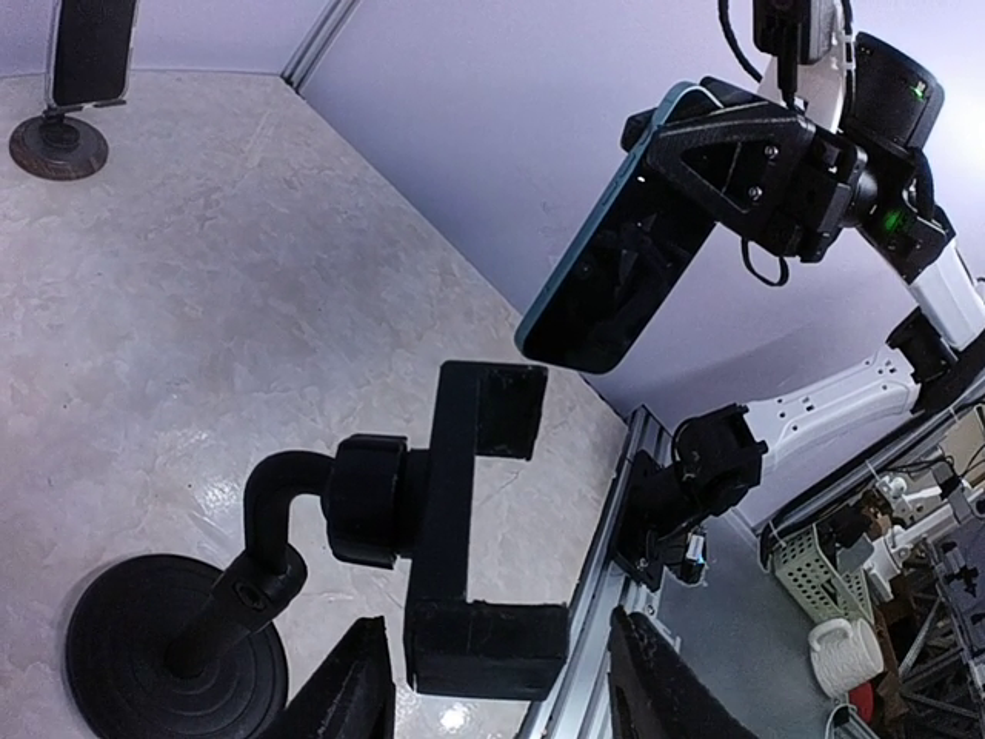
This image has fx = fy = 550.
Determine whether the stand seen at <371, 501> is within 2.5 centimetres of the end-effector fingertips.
No
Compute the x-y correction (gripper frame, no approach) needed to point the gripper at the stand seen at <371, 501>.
2.3 centimetres left, 2.5 centimetres up
